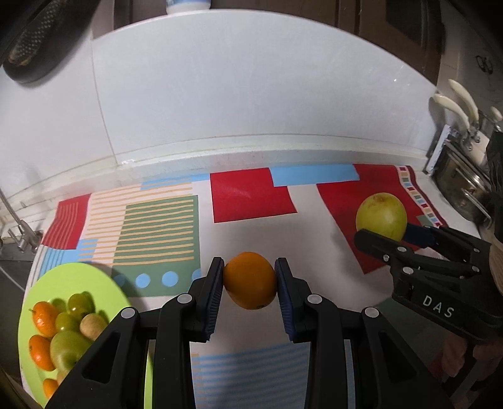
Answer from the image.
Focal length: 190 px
<question>Measure the width of the round orange fruit @ column 248, row 274 from the image. Tell me briefly.</question>
<answer>Approximately 2.9 centimetres.</answer>
<question>Report the depth value at the green plate. Tell me briefly.</question>
<answer>It's roughly 13.4 centimetres from the lens.</answer>
<question>How far back from the lens is the round orange fruit @ column 248, row 274? Tell me briefly.</question>
<answer>I'd say 10.0 centimetres.</answer>
